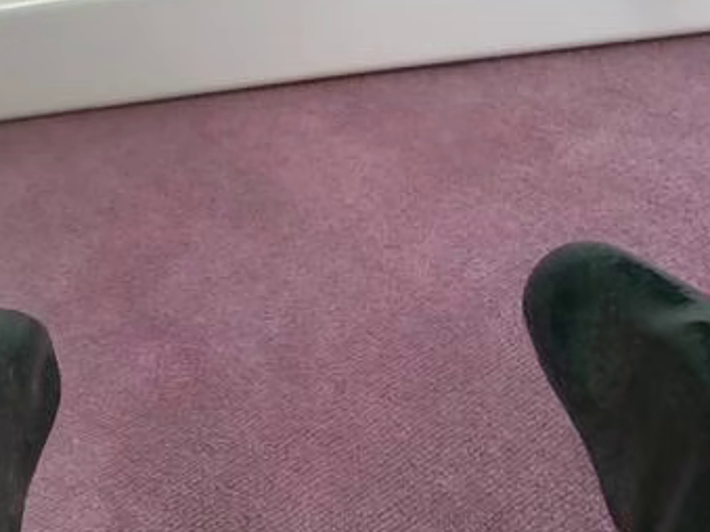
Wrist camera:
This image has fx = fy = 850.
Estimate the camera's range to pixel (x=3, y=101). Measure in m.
0.238 metres
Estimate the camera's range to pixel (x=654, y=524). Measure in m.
0.079 metres
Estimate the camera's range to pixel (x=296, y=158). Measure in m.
0.230 metres
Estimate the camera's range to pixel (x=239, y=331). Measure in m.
0.184 metres
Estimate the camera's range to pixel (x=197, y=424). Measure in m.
0.171 metres
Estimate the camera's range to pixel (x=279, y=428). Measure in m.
0.169 metres
